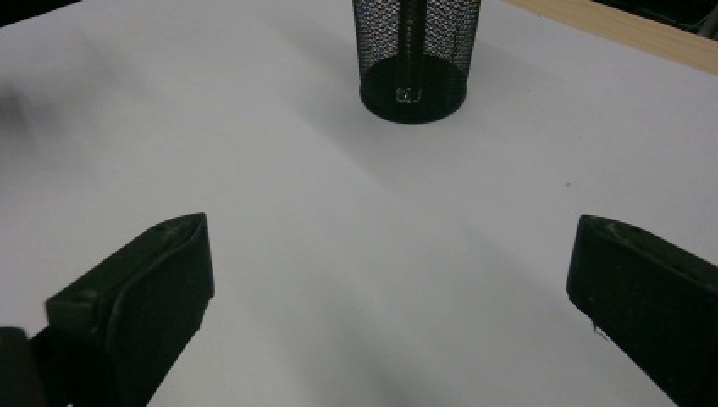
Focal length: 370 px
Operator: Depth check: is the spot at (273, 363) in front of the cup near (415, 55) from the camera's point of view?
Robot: Yes
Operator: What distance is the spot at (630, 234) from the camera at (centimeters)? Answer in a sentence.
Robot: Measured from the camera, the spot at (630, 234) is 8 cm away.
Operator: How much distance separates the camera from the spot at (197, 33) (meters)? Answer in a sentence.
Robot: The camera sees the spot at (197, 33) at a depth of 0.37 m.
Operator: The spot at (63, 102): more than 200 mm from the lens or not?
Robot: Yes
